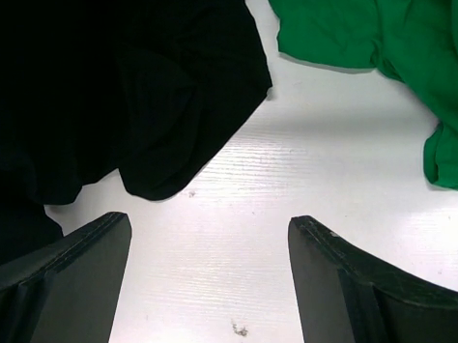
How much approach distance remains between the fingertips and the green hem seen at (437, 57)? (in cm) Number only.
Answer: 28.0
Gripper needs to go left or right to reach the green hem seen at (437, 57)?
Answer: right
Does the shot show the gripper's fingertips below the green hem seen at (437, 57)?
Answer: yes
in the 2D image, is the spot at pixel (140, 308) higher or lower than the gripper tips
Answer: lower
